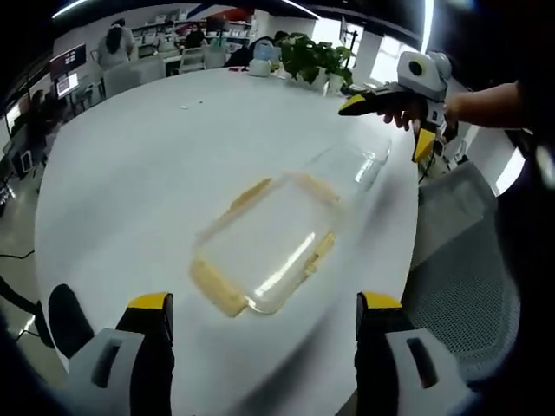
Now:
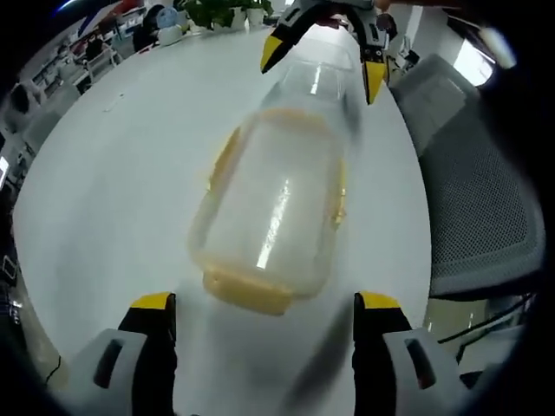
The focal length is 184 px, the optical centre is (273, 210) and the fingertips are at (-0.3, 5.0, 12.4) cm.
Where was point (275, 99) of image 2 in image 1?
[312, 167]
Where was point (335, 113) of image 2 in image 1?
[354, 199]
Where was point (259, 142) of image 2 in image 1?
[279, 197]
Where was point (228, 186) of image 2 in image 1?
[241, 216]
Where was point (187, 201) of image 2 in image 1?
[209, 210]
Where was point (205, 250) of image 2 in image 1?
[203, 248]
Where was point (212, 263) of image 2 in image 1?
[204, 257]
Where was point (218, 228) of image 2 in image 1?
[220, 238]
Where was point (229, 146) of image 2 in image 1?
[257, 188]
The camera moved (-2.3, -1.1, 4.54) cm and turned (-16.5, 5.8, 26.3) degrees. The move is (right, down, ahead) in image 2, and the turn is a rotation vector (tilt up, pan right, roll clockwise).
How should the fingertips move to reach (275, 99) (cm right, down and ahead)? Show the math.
In image 1: (312, 167)
Lens distortion: significant, but it mostly cancels in the depth
With the camera's turn undone = (312, 167) rotated by (16.5, -5.8, -26.3) degrees = (259, 97)
Parallax in x = 259 - 275 = -16 px
Pixels from centre = 259 - 273 = -14 px
Depth = (focal length × move right - pixels from centre × move ahead) / parallax = (184 × (-2.3) - (-14) × 4.54) / (-16) = (-423.2 - (-63.56)) / (-16) = -359.64 / (-16) = 22.5 cm
Right of the camera ≈ 0.2 cm
Down from the camera ≈ -15.6 cm
Offset = (right, down, depth) - fingertips = (0.2, -15.6, 22.5) - (-0.3, 5.0, 12.4) = (0.5, -20.6, 10.1) cm
Between the fingers? no
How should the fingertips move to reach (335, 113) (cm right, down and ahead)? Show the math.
In image 1: (354, 199)
Lens distortion: too large to triangulate
Depth ≈ 21.1 cm
Right of the camera ≈ 8.2 cm
Down from the camera ≈ -13.0 cm
Offset = (right, down, depth) - fingertips = (8.2, -13.0, 21.1) - (-0.3, 5.0, 12.4) = (8.5, -18.0, 8.7) cm
Between the fingers? no
